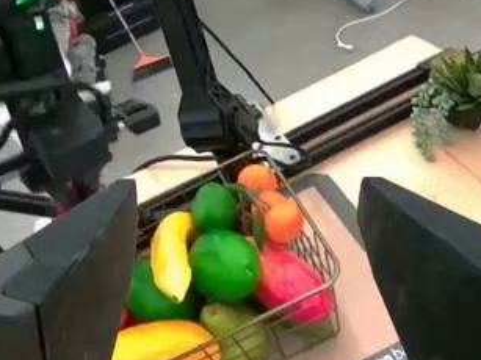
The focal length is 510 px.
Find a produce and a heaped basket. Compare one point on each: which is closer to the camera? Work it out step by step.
Produce: at (221, 255), depth: about 47.5 cm
Heaped basket: at (295, 335), depth: about 53.5 cm
Compare the depths: 47.5 < 53.5
Closer: produce
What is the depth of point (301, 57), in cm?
257.3
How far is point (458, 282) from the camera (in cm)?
7.1
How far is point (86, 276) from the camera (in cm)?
7.2
